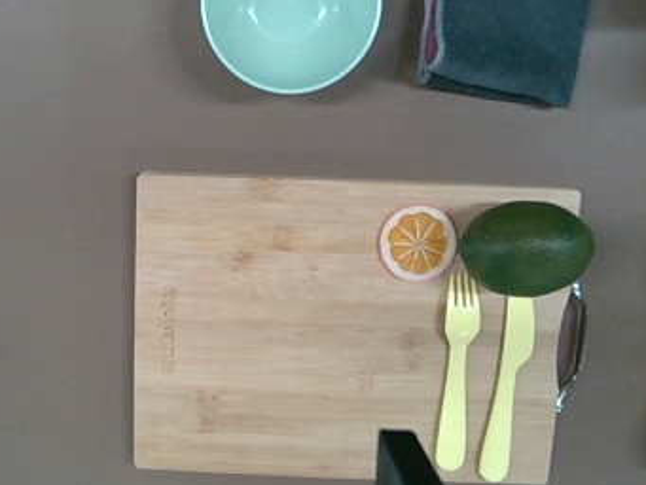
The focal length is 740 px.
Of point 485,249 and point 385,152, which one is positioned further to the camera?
point 385,152

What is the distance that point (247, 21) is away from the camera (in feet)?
1.666

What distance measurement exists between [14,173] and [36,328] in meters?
0.125

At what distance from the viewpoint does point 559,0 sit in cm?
52.9

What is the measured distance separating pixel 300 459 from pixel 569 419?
21.4 centimetres

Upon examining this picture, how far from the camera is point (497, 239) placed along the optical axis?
517 mm

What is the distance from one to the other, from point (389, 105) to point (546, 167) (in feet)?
0.416

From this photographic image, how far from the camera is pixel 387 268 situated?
563 mm

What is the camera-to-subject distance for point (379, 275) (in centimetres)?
56.6

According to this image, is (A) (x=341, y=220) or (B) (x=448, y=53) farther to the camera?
(A) (x=341, y=220)

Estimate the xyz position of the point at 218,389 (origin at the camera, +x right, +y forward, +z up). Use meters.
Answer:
(-0.082, 0.575, -0.114)

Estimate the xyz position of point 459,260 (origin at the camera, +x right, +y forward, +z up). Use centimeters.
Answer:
(9.9, 56.7, -1.2)

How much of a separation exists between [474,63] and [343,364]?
0.243 meters

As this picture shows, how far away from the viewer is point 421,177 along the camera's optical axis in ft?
1.847

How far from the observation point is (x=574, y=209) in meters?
0.573

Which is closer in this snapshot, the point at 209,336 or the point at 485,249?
the point at 485,249

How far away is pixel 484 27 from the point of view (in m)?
0.519

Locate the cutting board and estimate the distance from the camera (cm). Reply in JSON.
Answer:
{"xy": [269, 311], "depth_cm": 56.4}
